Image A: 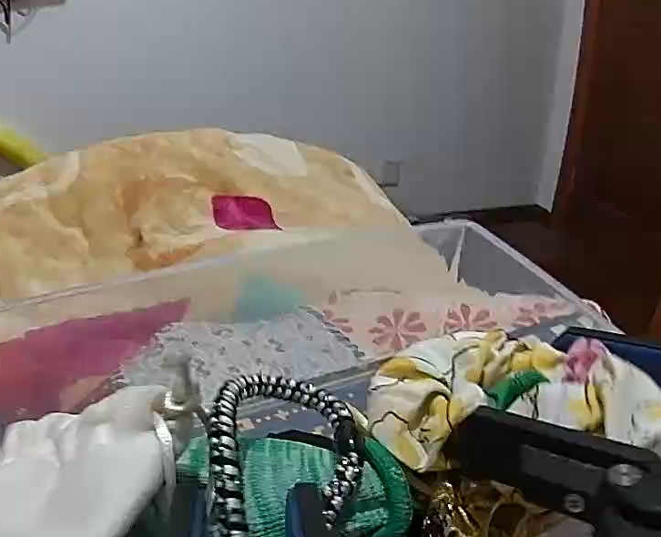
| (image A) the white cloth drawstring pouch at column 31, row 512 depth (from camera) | 0.094 m |
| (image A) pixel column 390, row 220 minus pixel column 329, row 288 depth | 0.569 m |
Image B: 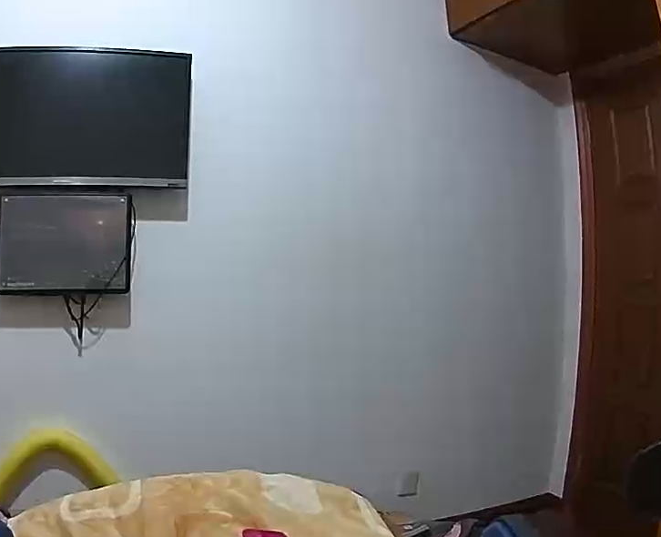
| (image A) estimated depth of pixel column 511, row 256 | 0.250 m |
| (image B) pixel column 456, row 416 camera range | 2.114 m |
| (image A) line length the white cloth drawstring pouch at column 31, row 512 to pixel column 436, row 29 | 1.951 m |
